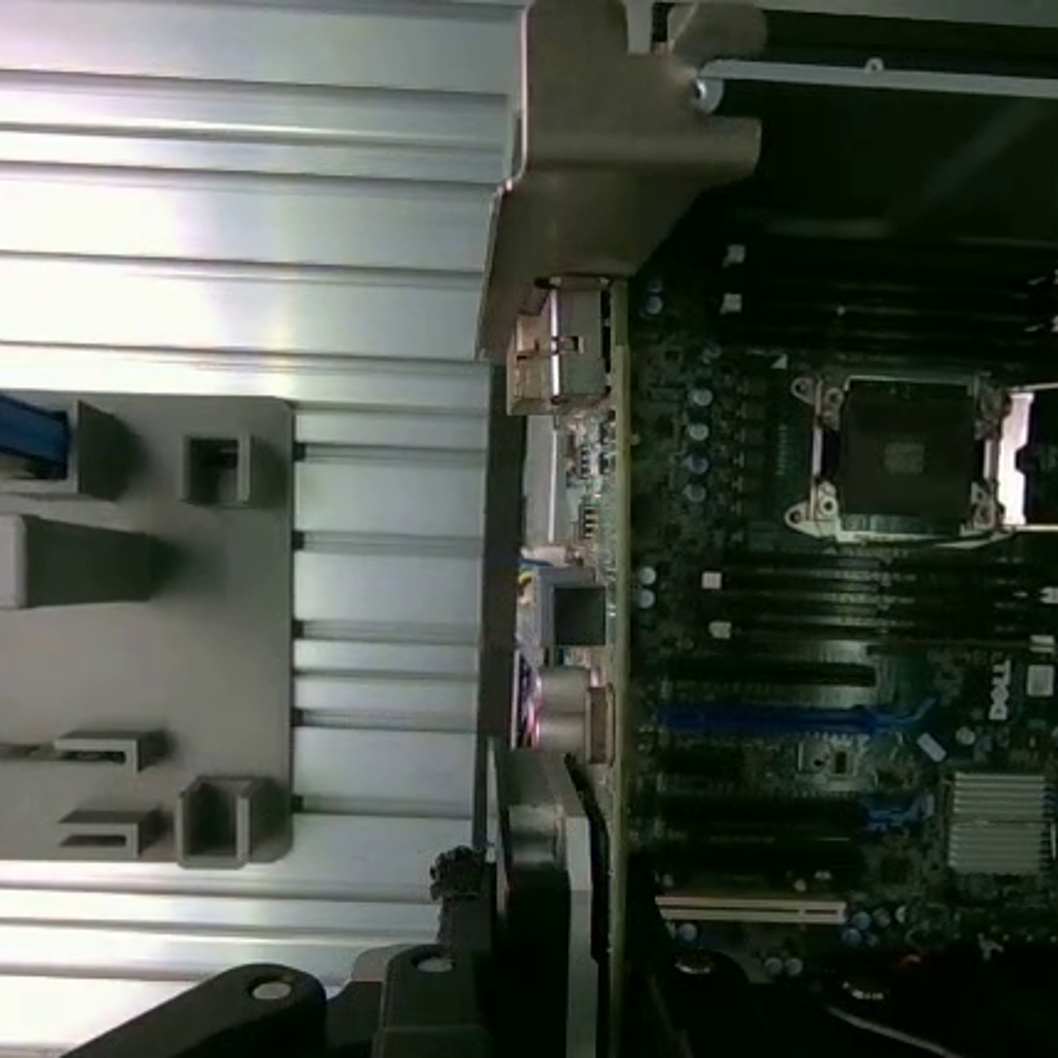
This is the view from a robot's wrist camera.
Moving the motherboard at (923, 493) away from the photo's centre by pulling: which side is the puller on, left or right? Answer: Right.
Rotating the image by a full turn, which half holds the square CPU chip at (905, 433), right or left? Answer: Right.
